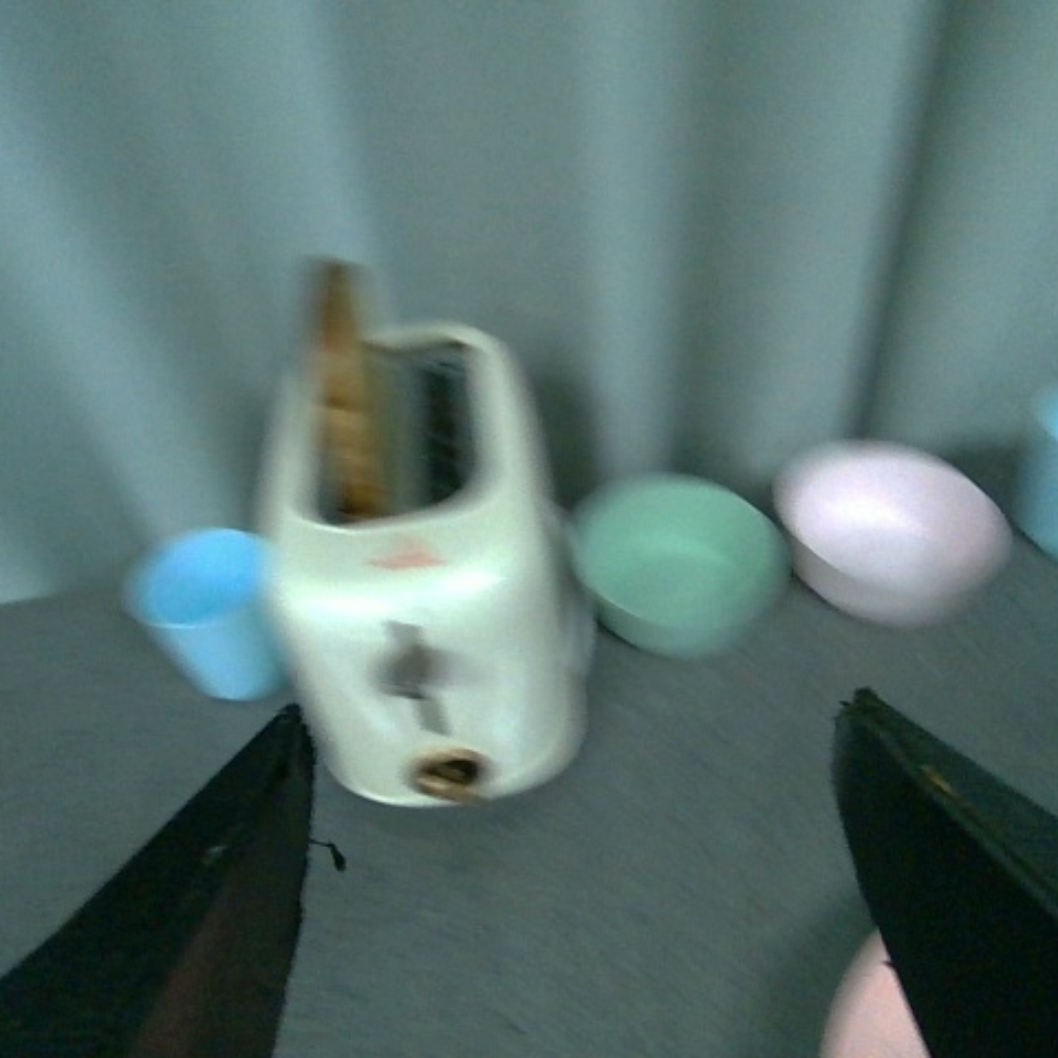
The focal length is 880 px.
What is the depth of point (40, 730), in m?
0.54
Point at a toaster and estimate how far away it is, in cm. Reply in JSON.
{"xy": [435, 627], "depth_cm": 36.2}
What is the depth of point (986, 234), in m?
0.49
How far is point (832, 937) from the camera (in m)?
0.40
